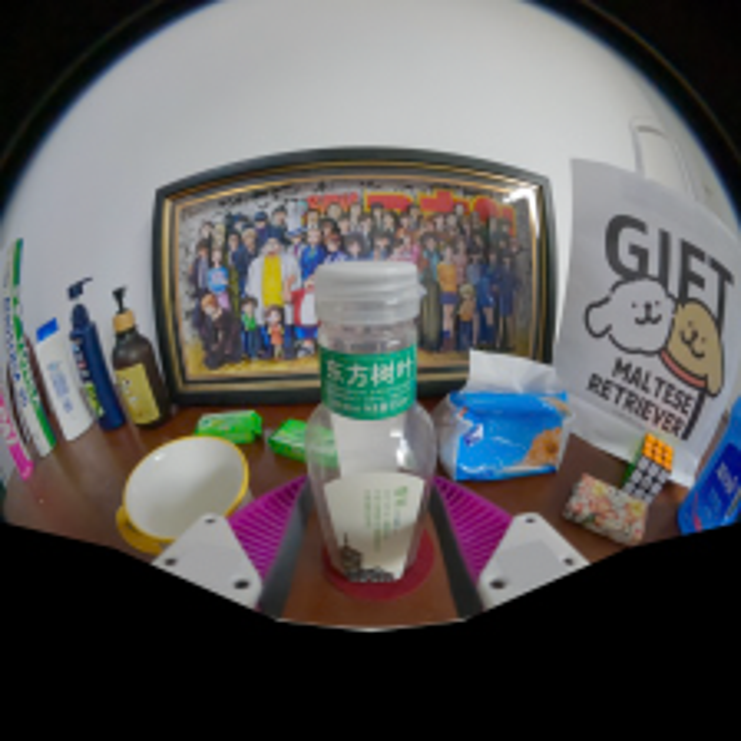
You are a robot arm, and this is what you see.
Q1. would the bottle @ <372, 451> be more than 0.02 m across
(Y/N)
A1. Y

